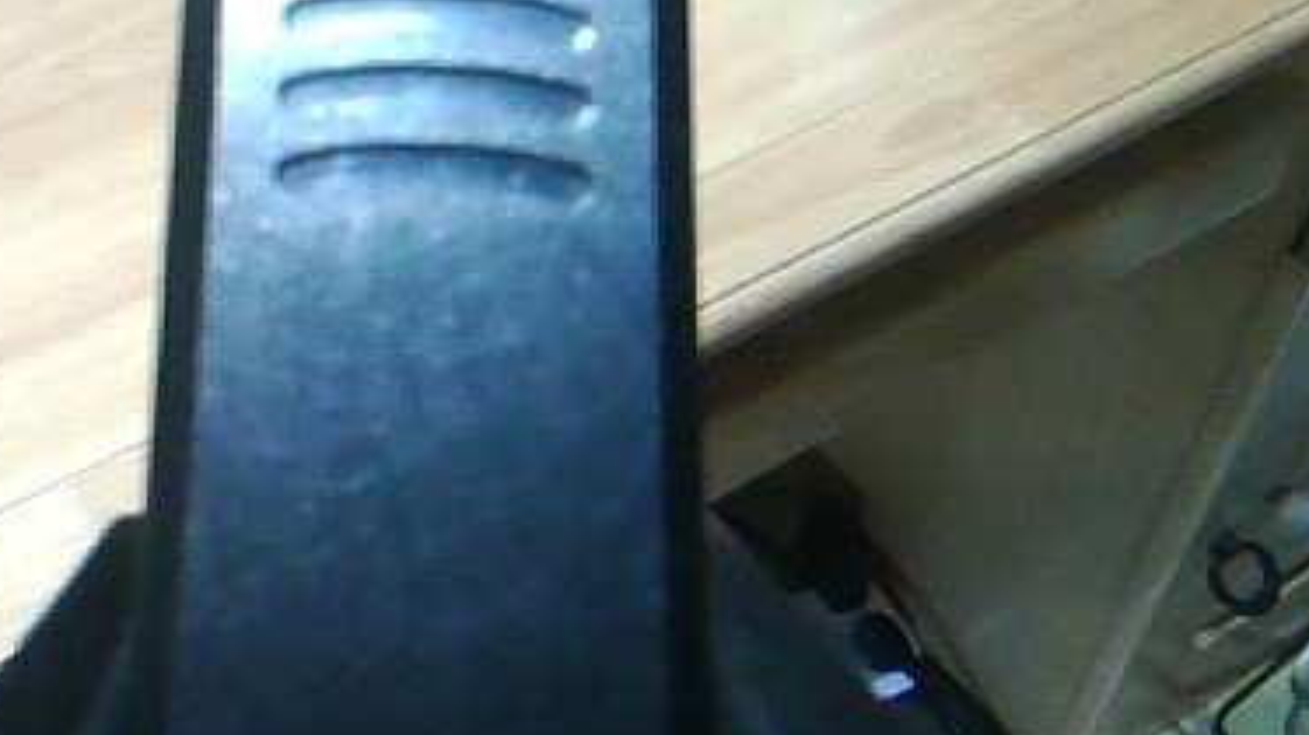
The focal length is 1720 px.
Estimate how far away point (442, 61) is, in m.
0.104
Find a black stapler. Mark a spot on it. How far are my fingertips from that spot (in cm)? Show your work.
Where the fingertips would meet: pixel (405, 626), depth ≈ 12.0 cm
Black stapler: pixel (425, 313), depth ≈ 9.9 cm
Ahead = object depth − fingertip depth = 9.9 − 12.0 = -2.1 cm
Right of the fingertips ≈ 0.1 cm
Down from the fingertips ≈ -2.3 cm
Distance = √(ahead² + right² + down²) = √((-2.1)² + 0.1² + (-2.3)²) = 3.1 cm
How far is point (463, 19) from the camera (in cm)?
10.5
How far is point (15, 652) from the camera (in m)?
0.097
